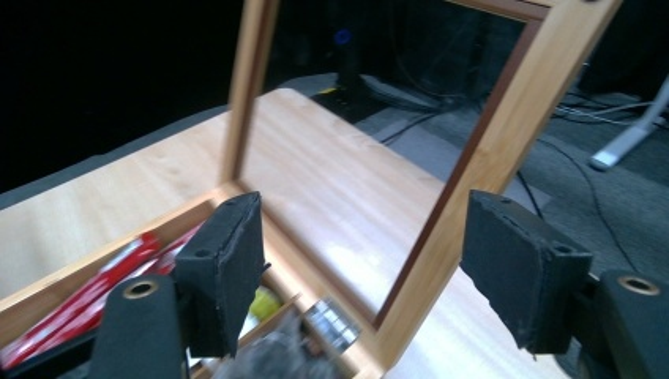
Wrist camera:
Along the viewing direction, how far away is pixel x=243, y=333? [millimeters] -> around 261 mm
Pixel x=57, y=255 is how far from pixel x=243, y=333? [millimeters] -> around 265 mm
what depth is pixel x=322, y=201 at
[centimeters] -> around 28.0 cm
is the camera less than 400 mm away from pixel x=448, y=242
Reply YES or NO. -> YES
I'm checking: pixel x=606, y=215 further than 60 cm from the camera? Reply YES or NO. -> YES
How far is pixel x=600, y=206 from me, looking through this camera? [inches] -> around 47.9 in
